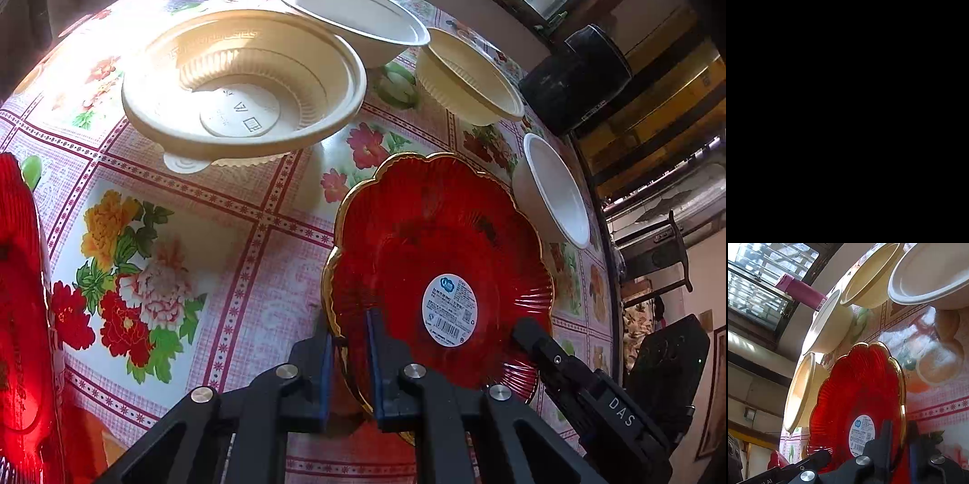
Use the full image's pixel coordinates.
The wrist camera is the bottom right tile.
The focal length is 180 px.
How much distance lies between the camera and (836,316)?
0.985 ft

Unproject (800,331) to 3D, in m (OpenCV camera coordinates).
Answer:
(-0.526, -0.344, 1.892)

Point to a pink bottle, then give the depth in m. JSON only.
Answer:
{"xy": [802, 291], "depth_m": 0.584}

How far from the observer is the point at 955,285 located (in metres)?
0.093

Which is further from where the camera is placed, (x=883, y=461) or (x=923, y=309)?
(x=923, y=309)

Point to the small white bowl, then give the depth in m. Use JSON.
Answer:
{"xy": [948, 265], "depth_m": 0.147}

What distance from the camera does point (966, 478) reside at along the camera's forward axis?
5.5cm

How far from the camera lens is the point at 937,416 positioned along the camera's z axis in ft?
0.360

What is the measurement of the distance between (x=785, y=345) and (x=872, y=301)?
6.666ft

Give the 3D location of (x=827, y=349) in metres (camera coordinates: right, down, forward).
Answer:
(-0.039, -0.025, 0.328)

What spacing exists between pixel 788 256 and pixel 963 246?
5.340 feet

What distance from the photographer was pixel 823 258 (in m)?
1.320

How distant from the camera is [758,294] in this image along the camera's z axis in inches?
66.83

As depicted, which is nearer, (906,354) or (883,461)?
(883,461)

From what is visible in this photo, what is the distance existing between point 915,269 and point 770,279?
5.935 feet

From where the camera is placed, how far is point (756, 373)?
1.893 metres

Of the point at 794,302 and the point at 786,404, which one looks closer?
the point at 786,404

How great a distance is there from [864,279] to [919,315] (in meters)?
0.184

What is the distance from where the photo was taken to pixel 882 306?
26.0 cm
